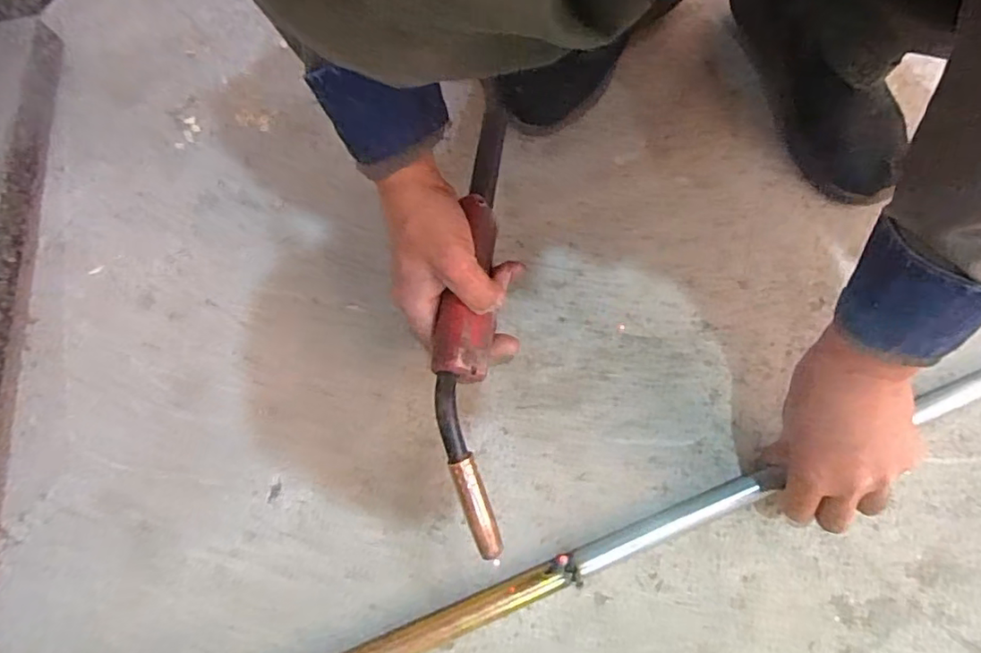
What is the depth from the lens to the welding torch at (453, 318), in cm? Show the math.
Edges: (488, 85), (485, 559)
Actual size across the line of sight ≈ 36.7 cm
Size in pixels = sqrt((488 - 485)^2 + (559 - 85)^2) = 474 px
Focal length ≈ 570 px
Depth = focal length * actual size / size in pixels = 570 * 36.7 / 474 = 44.1 cm
